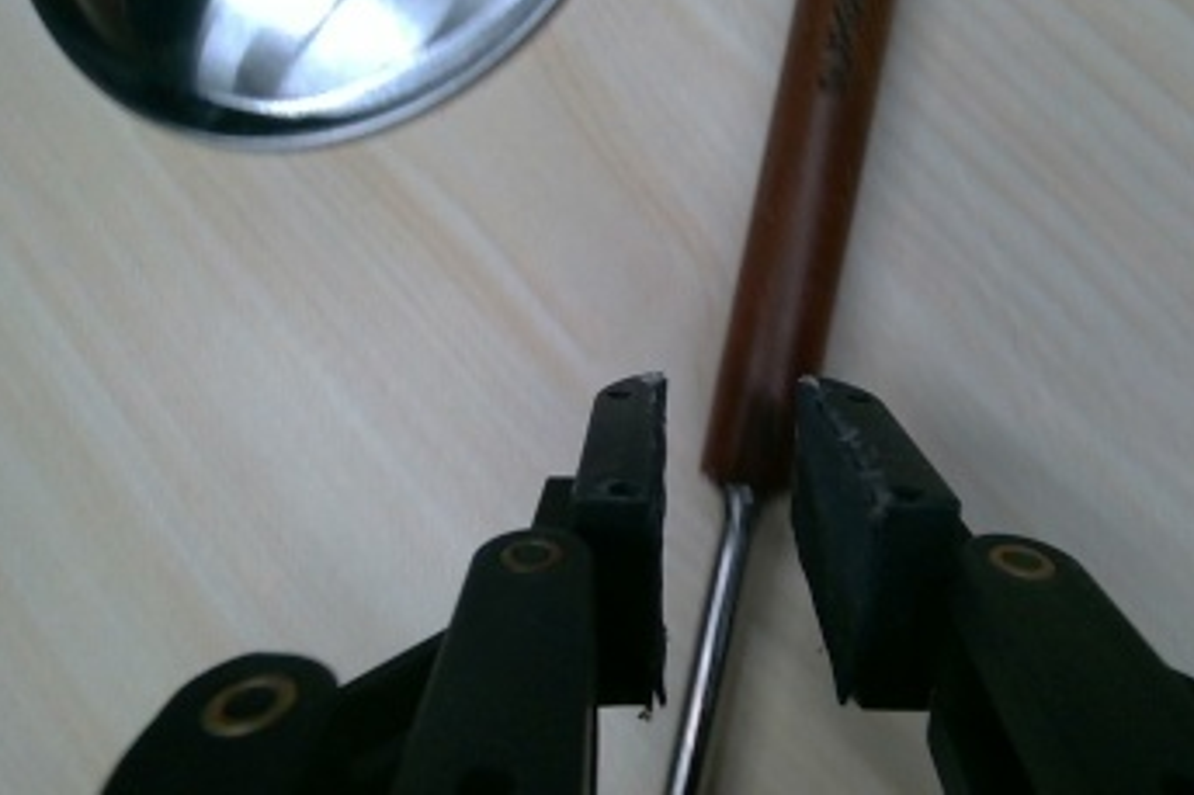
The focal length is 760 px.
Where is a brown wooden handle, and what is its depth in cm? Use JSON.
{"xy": [786, 289], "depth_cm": 13.5}
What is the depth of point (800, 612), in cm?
13.7
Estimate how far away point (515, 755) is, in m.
0.049
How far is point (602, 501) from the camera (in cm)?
7.5
